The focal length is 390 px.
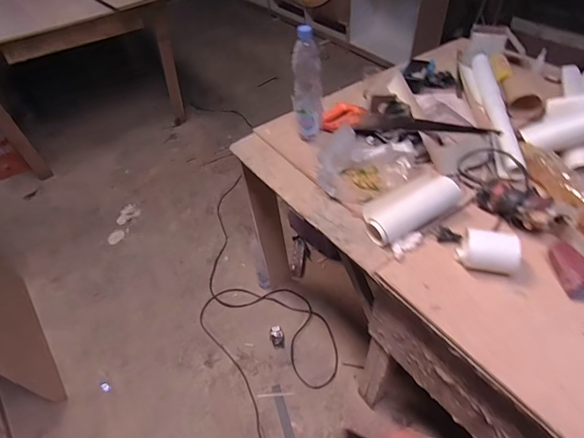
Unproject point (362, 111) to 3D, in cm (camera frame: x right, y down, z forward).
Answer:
(22.8, -34.6, 125.1)

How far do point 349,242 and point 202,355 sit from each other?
1021mm

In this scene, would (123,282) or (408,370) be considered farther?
(123,282)

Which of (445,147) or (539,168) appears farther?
(445,147)

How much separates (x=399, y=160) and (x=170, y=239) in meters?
1.44

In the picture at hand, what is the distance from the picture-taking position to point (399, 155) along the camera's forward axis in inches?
43.01

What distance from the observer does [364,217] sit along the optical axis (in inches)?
37.84

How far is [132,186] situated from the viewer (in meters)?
2.55

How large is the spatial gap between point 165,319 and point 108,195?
1086 mm

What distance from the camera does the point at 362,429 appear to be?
57.30 inches

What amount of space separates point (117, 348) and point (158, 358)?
19.9cm

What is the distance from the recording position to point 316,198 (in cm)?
107.5

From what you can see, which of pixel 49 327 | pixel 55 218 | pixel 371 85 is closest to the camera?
pixel 371 85

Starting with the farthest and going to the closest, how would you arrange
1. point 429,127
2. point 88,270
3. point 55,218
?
point 55,218 → point 88,270 → point 429,127

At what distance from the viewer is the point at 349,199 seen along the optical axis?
1.05 meters

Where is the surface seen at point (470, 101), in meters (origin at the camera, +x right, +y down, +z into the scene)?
(0.621, -0.407, 1.351)

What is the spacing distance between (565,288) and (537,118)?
677 mm

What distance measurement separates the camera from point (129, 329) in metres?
1.78

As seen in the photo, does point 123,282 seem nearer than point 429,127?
No

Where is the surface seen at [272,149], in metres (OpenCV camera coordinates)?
(-0.062, -0.221, 1.244)

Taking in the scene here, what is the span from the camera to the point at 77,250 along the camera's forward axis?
2.15 meters

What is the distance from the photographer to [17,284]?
198.6 centimetres

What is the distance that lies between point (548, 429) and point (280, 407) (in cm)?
103.7
